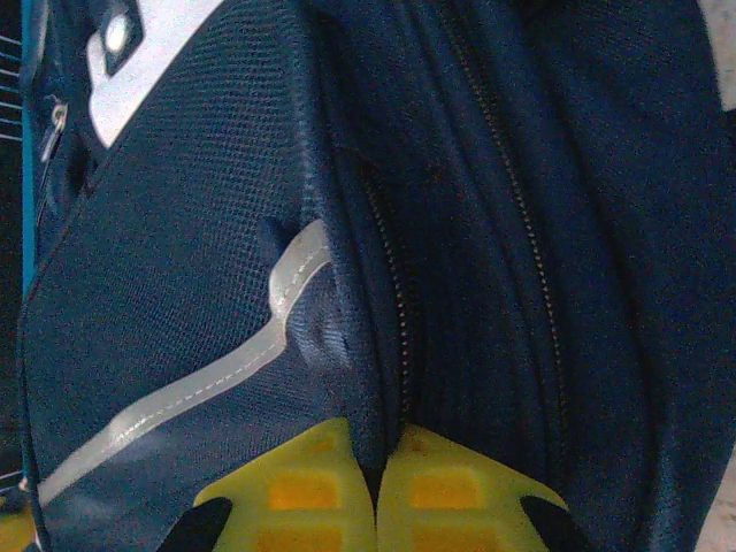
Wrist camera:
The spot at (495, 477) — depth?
0.068 metres.

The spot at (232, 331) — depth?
0.125 metres.

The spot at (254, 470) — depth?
0.070 metres.

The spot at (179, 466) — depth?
0.145 metres.

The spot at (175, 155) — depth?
0.138 metres.

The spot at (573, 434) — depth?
0.101 metres.

